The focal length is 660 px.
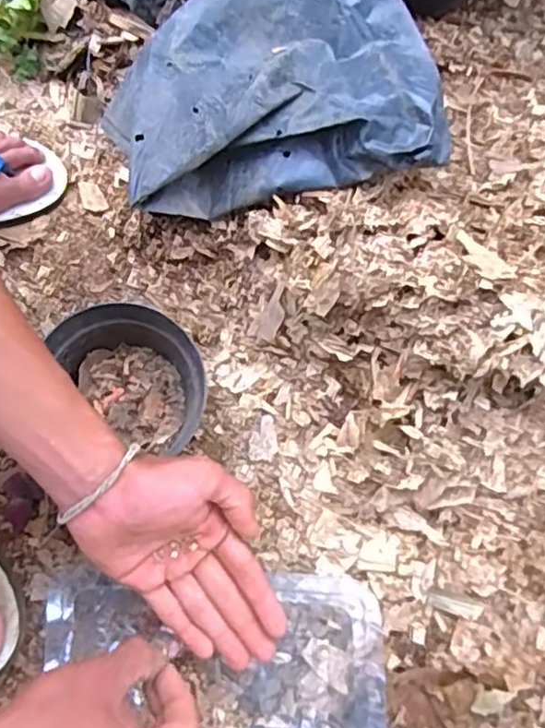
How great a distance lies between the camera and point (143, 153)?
0.549 meters

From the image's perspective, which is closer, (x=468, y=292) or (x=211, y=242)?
(x=468, y=292)

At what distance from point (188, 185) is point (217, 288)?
0.094 metres

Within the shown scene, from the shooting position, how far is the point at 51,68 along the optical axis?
0.638m

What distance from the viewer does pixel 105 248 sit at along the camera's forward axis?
589 millimetres

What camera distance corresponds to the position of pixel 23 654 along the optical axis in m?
0.495

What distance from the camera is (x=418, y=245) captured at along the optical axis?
0.530 meters

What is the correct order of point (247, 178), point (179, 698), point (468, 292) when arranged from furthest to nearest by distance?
point (247, 178) > point (468, 292) > point (179, 698)

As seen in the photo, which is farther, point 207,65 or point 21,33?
point 21,33

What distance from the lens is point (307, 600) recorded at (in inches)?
20.92

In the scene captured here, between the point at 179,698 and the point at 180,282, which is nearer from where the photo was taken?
the point at 179,698

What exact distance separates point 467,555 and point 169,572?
24.1cm

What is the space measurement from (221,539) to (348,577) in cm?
13.1

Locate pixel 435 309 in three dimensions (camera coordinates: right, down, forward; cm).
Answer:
(11.8, -4.4, 51.1)

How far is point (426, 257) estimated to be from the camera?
1.696 ft

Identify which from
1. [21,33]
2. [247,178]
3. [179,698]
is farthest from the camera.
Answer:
[21,33]

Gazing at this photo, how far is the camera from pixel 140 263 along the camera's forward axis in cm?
58.5

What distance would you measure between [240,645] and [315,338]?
0.770ft

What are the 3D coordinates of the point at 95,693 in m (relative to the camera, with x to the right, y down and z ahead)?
(-0.100, 0.179, 0.374)

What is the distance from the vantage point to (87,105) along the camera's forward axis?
0.633 m

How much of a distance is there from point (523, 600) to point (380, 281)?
0.264 meters

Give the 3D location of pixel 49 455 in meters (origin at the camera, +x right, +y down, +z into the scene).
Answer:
(-0.135, 0.053, 0.390)

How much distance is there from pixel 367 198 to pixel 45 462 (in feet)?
1.064
